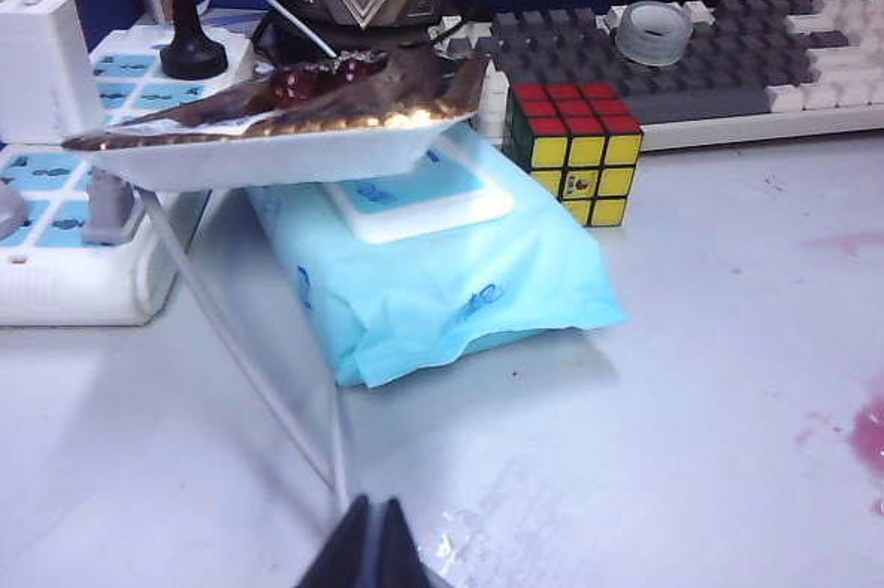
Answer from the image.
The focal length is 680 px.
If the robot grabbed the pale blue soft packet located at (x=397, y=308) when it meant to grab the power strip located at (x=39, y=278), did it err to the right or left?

right

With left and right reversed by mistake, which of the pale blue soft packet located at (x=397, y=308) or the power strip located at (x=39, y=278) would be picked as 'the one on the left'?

the pale blue soft packet

